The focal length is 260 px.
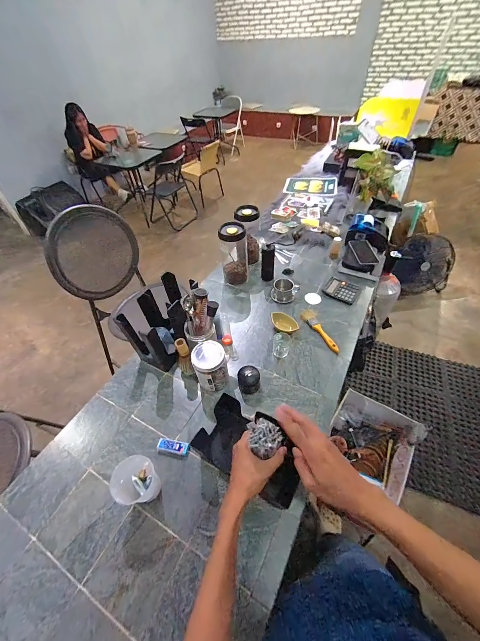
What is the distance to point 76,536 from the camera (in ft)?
1.853

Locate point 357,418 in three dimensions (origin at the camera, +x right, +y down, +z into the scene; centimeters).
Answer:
(49.4, 41.0, 110.0)

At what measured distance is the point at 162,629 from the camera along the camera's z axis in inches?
18.53

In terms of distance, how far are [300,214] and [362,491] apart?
1.364m

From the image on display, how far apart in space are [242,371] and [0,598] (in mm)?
655

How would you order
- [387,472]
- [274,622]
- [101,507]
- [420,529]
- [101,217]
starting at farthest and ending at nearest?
[101,217] → [387,472] → [101,507] → [274,622] → [420,529]

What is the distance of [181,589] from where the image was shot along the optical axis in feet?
1.660

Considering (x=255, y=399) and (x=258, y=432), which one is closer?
(x=258, y=432)

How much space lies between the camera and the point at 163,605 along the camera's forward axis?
1.607 feet

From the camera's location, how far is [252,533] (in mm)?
552

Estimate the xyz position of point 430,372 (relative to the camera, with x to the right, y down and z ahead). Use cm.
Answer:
(138.7, 38.1, 190.1)

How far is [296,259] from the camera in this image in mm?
1097

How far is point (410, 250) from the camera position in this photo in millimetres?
2381

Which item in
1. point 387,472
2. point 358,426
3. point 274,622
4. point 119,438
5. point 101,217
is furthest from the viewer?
point 101,217

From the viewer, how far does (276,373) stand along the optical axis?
0.805m

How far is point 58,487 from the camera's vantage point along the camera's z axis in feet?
2.047

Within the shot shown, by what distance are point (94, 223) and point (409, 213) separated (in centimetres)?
239.2

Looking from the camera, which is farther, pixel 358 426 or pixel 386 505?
pixel 358 426

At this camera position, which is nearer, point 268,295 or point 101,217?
point 268,295

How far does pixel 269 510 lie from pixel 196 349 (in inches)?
16.04

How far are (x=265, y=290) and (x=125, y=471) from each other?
0.756m

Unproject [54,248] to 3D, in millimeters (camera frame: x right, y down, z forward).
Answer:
(-764, -295, 1076)

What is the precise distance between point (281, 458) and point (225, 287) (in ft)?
2.379
